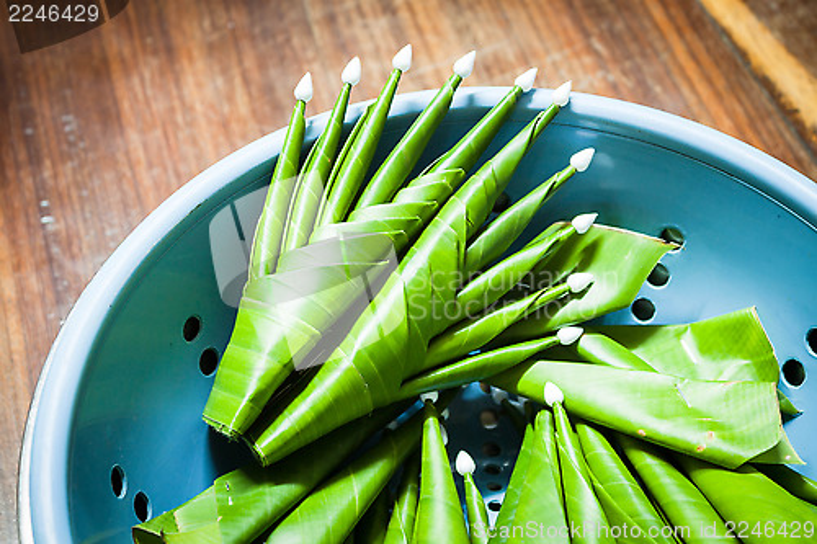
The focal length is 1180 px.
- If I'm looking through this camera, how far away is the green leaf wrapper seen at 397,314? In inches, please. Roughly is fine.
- About 16 inches.
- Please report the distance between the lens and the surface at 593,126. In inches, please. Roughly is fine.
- About 17 inches.
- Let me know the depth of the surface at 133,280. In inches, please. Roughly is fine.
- About 16 inches.
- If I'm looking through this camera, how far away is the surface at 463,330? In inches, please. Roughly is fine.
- About 17 inches.
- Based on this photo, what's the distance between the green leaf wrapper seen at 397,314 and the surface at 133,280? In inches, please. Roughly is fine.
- About 4 inches.
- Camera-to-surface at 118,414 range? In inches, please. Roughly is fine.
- About 16 inches.
